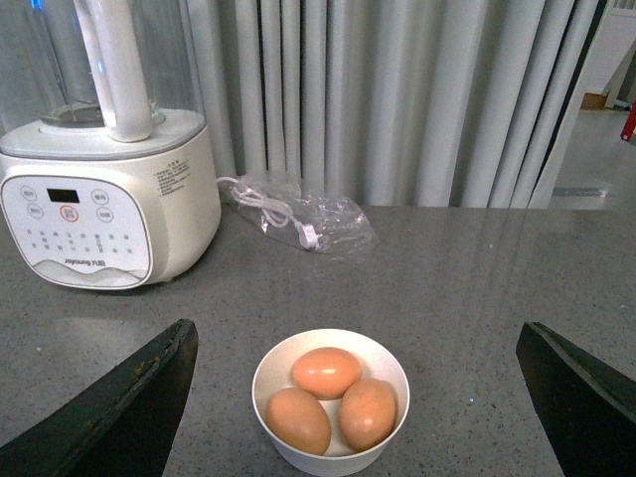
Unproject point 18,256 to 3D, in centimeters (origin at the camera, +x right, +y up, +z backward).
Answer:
(-40.3, -1.8, -52.6)

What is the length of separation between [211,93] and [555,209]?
1.986 ft

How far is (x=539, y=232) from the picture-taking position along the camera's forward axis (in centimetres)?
61.5

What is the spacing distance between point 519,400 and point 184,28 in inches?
21.33

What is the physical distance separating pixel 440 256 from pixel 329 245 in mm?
156

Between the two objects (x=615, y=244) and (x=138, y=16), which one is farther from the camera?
(x=615, y=244)

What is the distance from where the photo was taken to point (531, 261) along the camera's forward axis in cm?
54.0

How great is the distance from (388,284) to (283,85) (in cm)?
33.6

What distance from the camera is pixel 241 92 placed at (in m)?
0.602

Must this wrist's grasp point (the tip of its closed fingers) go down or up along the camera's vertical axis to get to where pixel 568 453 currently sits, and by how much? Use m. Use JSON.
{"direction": "down", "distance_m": 0.022}

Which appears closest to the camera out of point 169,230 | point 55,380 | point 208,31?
point 55,380

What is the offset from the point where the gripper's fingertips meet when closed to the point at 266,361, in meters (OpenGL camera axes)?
(-0.049, -0.071, -0.213)

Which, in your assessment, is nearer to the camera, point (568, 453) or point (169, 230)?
point (568, 453)

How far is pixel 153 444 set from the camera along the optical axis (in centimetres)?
8.1

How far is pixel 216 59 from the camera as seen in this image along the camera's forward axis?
0.568 m

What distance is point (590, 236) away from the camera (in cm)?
60.3

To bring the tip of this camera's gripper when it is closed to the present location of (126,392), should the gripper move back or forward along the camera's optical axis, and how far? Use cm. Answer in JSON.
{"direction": "back", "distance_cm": 2.8}

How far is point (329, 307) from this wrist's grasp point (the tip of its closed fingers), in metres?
0.353

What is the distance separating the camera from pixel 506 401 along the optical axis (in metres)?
0.343

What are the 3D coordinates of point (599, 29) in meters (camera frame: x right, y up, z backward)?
(0.382, 0.292, -0.534)

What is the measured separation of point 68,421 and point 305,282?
1.394 feet

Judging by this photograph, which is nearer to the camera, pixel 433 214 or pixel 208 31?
pixel 208 31

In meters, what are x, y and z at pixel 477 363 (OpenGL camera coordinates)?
(0.154, -0.116, -0.382)

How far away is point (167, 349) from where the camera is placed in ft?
0.279

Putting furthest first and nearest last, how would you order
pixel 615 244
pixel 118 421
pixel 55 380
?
pixel 615 244 → pixel 55 380 → pixel 118 421

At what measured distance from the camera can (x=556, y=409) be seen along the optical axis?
0.280 ft

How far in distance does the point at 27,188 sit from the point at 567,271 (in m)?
0.634
